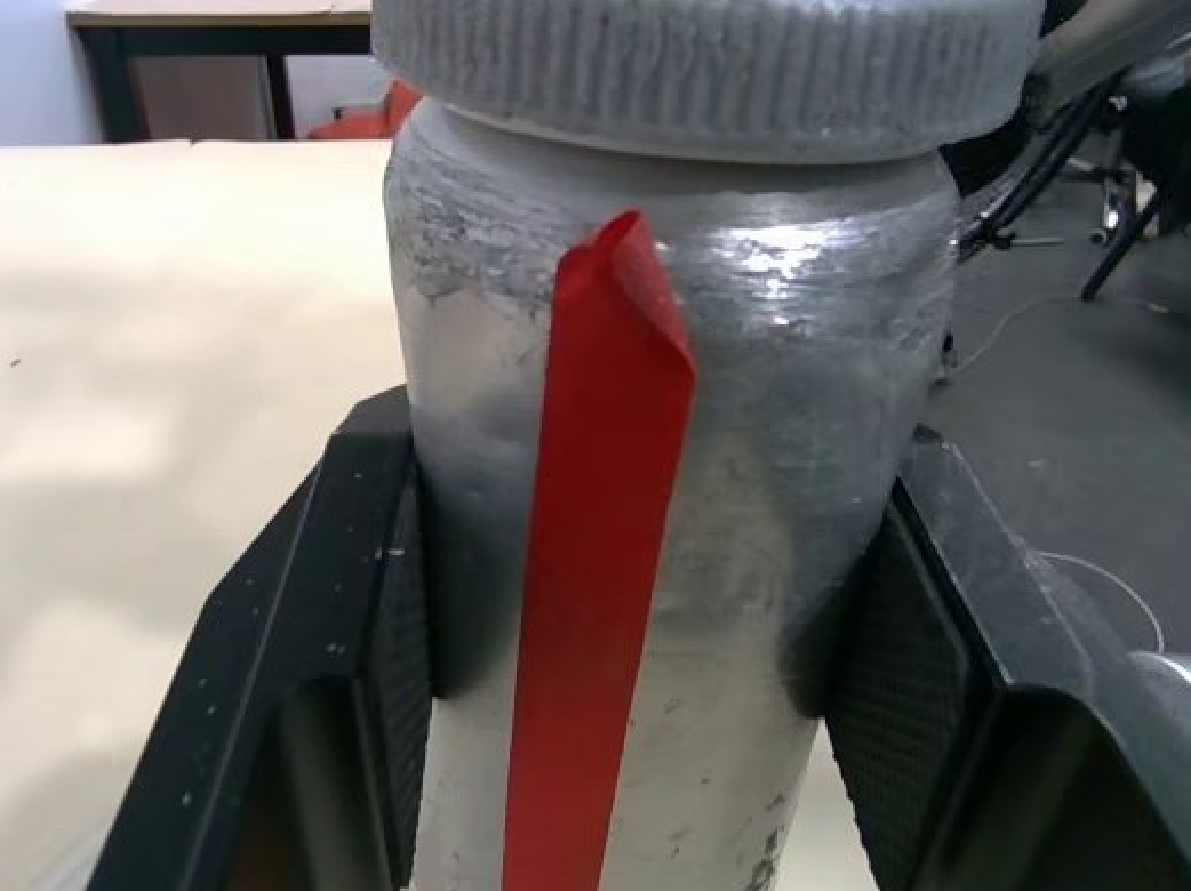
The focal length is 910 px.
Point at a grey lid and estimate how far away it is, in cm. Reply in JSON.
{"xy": [721, 42], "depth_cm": 5.5}
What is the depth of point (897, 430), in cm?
6.8
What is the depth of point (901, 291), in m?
0.06
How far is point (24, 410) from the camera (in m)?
0.39
